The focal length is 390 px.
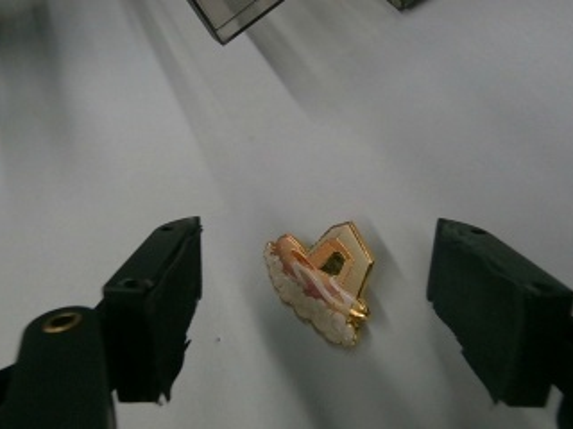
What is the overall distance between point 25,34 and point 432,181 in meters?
0.255

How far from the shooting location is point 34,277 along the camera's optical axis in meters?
0.154

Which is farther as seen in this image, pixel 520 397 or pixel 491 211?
pixel 491 211

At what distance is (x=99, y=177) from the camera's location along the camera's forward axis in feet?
0.540

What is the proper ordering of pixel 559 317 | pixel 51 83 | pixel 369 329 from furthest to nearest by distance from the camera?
1. pixel 51 83
2. pixel 369 329
3. pixel 559 317

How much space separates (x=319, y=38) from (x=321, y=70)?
0.017m

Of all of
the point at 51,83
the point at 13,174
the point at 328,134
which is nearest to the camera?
the point at 328,134

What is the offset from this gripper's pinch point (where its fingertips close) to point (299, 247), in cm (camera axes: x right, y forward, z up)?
(-0.2, 0.2, -0.3)

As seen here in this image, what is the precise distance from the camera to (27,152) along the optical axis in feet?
0.615

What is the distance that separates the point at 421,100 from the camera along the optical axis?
131 millimetres

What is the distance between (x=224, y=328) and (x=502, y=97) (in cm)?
11.3

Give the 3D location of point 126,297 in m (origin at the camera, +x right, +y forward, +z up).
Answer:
(-0.027, 0.064, -0.014)

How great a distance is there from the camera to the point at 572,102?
4.55 inches

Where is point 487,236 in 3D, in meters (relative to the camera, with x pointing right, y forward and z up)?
(0.042, 0.082, -0.005)

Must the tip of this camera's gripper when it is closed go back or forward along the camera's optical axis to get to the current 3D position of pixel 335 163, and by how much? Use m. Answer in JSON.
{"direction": "forward", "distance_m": 0.019}

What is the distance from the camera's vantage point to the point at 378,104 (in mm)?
136

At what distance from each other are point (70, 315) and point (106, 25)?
198mm

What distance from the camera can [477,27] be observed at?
136mm

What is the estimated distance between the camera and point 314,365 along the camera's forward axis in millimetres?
108

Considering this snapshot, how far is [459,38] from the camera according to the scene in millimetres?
137

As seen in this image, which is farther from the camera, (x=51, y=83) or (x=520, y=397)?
(x=51, y=83)

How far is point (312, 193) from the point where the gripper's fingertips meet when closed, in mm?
21

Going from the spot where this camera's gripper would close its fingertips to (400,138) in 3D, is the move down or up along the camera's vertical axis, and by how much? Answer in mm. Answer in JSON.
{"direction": "up", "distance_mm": 31}

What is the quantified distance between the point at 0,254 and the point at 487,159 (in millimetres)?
194

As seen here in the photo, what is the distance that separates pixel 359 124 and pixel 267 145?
0.033m

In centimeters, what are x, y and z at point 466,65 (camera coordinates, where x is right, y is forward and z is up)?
(6.0, 13.1, 5.0)

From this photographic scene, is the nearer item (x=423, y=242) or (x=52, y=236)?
(x=423, y=242)
